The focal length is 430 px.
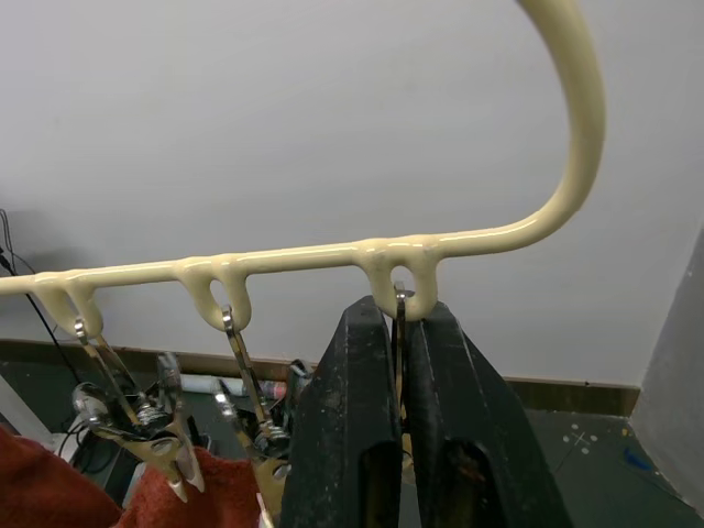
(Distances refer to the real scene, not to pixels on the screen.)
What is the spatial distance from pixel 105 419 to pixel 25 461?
0.345ft

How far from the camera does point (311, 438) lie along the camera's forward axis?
0.204 feet

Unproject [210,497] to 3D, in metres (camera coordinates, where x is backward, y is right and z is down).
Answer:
(-0.147, -0.049, 0.082)

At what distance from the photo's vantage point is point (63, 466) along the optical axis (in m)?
0.20

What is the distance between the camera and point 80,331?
10.7 cm

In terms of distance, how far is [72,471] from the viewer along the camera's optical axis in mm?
207

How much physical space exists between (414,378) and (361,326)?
1.4cm

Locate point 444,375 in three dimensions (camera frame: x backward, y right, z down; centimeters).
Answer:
(-6.9, 1.5, 1.9)

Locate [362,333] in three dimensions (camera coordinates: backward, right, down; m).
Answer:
(-0.081, 0.002, 0.014)

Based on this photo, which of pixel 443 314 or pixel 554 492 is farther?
pixel 443 314

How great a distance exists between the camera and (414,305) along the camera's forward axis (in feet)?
0.28

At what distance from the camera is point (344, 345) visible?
0.08 metres

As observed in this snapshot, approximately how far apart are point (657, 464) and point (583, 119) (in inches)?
47.58

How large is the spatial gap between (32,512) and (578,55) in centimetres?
24.7

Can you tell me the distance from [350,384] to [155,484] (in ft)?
0.38

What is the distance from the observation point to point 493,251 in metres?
0.08

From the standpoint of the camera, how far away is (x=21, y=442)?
0.19 m

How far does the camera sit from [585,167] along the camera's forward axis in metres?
0.07

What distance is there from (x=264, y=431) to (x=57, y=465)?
6.01 inches
